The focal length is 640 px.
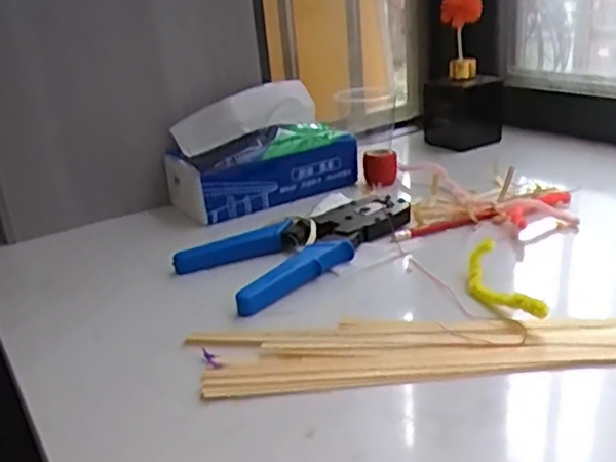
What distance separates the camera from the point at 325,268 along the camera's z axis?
1.556ft

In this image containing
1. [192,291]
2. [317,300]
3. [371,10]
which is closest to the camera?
[317,300]

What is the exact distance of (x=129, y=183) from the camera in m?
0.684

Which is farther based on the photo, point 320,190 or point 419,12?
point 419,12

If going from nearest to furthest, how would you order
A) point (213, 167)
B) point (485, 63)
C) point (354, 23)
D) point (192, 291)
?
point (192, 291), point (213, 167), point (485, 63), point (354, 23)

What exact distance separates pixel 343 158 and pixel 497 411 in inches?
18.25

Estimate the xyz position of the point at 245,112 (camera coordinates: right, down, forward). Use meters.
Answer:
(-0.060, -0.114, 0.615)

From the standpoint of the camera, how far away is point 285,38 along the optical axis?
2.862 ft

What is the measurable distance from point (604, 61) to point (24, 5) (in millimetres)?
710

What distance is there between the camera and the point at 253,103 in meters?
0.611

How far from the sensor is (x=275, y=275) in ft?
1.453

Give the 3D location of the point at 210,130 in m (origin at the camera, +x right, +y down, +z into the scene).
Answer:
(-0.092, -0.095, 0.610)

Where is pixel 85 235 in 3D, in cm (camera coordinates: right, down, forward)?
(-21.6, 0.4, 62.2)

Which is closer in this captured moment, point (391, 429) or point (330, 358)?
point (330, 358)

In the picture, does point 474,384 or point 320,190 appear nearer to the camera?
point 320,190

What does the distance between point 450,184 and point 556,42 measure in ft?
1.378

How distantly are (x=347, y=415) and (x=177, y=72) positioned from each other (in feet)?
1.601

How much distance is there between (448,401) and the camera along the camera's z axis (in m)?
0.890

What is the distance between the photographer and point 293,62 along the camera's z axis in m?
0.898

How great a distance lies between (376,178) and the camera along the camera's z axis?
2.153 ft

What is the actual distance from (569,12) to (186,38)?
55.1 cm

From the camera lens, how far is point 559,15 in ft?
2.905

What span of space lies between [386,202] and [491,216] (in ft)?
0.293
